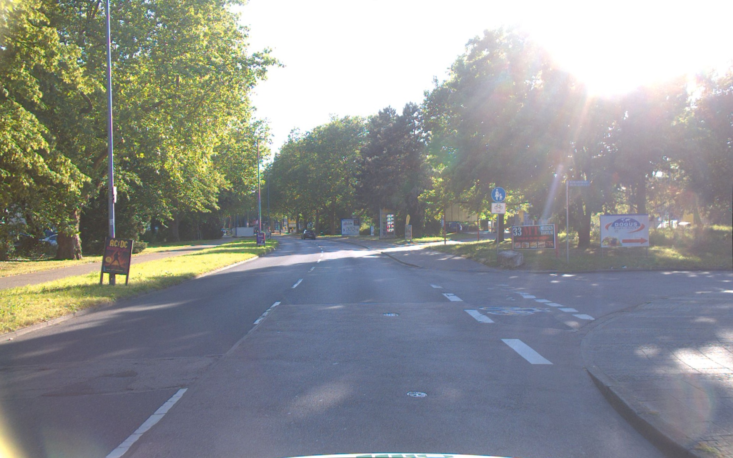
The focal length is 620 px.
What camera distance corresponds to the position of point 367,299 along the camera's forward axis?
13374mm

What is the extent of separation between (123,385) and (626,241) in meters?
22.3

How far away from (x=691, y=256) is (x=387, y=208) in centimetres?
4744

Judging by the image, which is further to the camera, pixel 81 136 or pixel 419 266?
pixel 419 266

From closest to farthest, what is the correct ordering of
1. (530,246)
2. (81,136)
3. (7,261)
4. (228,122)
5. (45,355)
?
(45,355), (81,136), (530,246), (7,261), (228,122)

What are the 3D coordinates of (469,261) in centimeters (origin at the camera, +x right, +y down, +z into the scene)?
(408, 146, 2611)

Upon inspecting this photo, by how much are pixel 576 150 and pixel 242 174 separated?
146 ft

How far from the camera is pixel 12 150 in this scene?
16.9 metres

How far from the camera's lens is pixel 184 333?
9.49 metres

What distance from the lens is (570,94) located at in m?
26.5

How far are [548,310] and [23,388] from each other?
862cm

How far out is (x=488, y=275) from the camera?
2032cm

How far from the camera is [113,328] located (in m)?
10.5

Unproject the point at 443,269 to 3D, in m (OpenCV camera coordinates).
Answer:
(2.76, 1.63, 23.79)

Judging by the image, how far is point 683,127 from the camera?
1088 inches

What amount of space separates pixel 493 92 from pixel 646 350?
22548 mm

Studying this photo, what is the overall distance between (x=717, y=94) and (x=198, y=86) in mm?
26883

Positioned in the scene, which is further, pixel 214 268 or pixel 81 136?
pixel 214 268

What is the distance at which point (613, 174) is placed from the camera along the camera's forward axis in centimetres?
2762

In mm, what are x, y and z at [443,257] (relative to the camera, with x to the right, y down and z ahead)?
(3414, 1445, 29509)

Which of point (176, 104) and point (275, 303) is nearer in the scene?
point (275, 303)

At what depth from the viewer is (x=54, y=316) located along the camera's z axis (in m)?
11.2

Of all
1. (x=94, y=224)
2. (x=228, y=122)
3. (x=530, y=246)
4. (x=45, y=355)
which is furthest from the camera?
(x=94, y=224)
